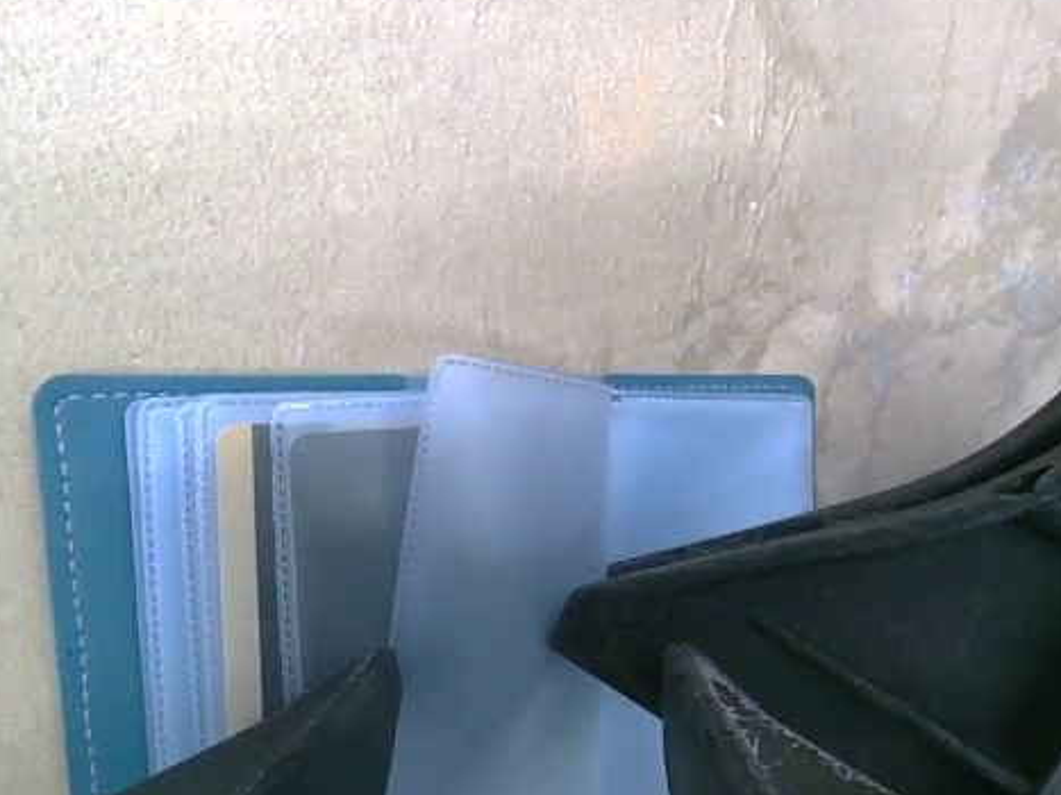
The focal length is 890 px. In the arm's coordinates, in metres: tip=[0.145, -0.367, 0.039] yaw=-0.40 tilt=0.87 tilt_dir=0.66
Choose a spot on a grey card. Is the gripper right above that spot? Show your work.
Grey card: pixel (348, 475)
Going straight down, the gripper lands at: (477, 643)
Gap right in the image ~ -0.023 m
Gap up in the image ~ 0.031 m
Image right, in the arm's axes = (cos(yaw), sin(yaw)) = (cos(-0.40), sin(-0.40)) = (0.921, -0.389)
Image up, in the arm's axes = (-sin(yaw), cos(yaw)) = (0.389, 0.921)
Move = gap right * image right + gap up * image up = -0.023 * (0.921, -0.389) + 0.031 * (0.389, 0.921) = (-0.009, 0.037) m
Target = tip + move = (0.145, -0.367) + (-0.009, 0.037) = (0.136, -0.330) m
Distance to move = sqrt((-0.009)**2 + 0.037**2) = 0.038 m
Lined up (within 0.02 m)? 0.038 >= 0.02, so no
